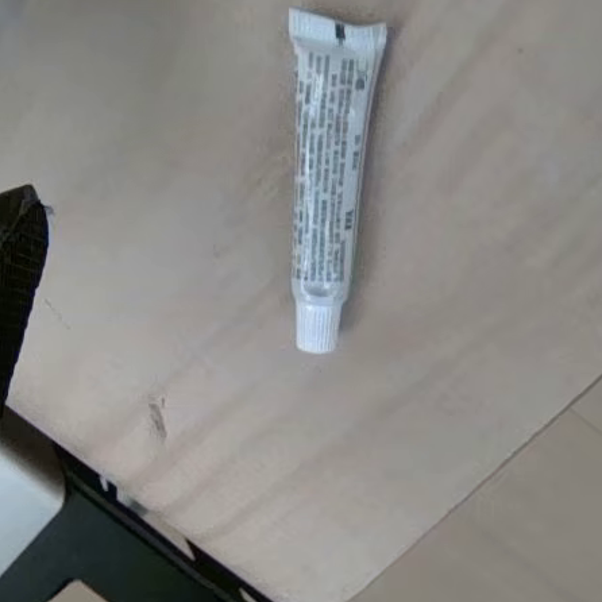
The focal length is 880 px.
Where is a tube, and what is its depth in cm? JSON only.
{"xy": [328, 172], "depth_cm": 18.3}
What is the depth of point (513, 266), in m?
0.189
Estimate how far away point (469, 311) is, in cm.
19.3
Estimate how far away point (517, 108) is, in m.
0.179
